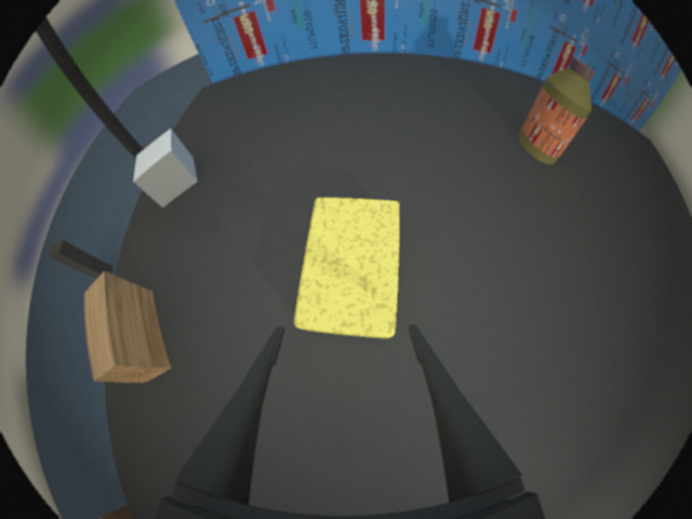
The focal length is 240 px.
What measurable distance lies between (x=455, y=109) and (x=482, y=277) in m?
0.236

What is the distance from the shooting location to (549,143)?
0.626ft

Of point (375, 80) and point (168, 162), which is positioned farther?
point (375, 80)

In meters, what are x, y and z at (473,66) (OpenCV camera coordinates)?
(0.252, -0.382, 0.318)

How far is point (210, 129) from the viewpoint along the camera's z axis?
11.33 inches

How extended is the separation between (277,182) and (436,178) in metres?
0.160

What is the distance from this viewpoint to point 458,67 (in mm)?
313

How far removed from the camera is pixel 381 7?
0.283m

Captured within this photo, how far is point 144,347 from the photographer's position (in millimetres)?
148

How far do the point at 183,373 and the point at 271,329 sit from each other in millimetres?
103

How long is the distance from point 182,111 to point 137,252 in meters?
2.398

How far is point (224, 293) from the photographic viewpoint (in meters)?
0.191

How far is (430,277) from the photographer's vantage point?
182 millimetres

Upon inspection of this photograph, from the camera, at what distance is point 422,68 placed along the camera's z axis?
0.309 metres

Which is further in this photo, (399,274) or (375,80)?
(375,80)

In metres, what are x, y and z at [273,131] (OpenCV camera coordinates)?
(-0.092, -0.162, 0.263)
